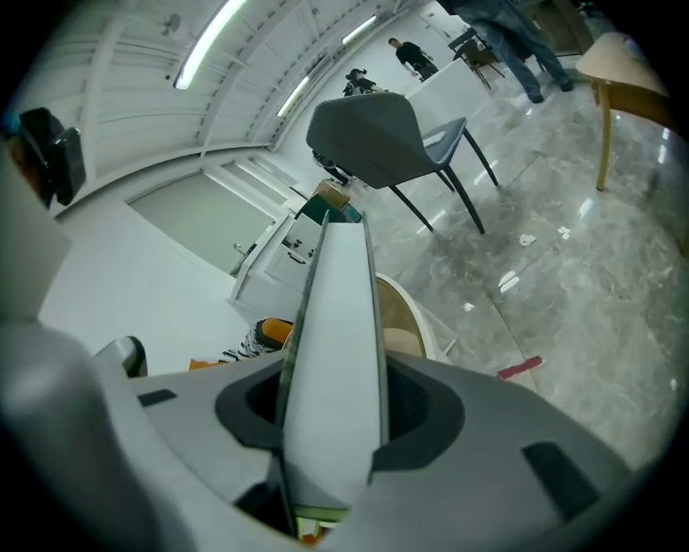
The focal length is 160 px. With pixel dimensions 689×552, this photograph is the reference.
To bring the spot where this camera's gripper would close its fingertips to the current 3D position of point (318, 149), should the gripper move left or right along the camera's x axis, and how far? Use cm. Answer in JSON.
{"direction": "left", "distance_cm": 10.1}

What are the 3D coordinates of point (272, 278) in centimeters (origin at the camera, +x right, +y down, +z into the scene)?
(-49.7, 5.9, 109.5)

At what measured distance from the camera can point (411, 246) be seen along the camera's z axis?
1005 millimetres

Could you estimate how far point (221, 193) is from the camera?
83.76 inches

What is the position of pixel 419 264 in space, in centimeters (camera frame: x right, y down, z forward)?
(42.7, -3.2, 87.2)

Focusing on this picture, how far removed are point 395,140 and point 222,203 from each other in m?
2.652

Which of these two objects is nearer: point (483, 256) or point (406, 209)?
point (483, 256)

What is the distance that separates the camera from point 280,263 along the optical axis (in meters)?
1.024

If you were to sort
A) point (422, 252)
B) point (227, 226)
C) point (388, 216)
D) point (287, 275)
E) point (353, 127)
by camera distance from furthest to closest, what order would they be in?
1. point (227, 226)
2. point (388, 216)
3. point (287, 275)
4. point (422, 252)
5. point (353, 127)

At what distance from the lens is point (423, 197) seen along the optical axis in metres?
1.162

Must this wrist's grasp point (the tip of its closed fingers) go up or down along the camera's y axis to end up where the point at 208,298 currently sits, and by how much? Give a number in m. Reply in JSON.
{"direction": "down", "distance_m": 0.177}

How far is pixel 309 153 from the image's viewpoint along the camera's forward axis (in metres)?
4.186

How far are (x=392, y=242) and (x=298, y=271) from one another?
72.0cm

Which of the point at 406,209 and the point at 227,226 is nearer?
the point at 406,209

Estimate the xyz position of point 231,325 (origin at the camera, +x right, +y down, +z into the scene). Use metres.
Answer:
(-0.901, 0.442, 1.133)

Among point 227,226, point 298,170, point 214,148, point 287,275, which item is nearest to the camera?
point 287,275

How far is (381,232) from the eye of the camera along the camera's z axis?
1.429 metres

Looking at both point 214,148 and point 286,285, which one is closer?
point 286,285

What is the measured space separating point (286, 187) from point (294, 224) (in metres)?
2.639

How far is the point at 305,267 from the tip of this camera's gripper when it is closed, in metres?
0.963

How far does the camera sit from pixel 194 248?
54.91 inches

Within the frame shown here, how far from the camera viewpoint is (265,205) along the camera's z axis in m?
2.540

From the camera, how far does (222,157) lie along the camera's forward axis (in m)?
2.391

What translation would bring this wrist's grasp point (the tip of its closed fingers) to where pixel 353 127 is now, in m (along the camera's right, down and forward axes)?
(0.038, -0.489, 0.299)

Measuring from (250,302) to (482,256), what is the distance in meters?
1.548

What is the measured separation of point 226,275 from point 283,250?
0.840m

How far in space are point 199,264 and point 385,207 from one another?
75.13 inches
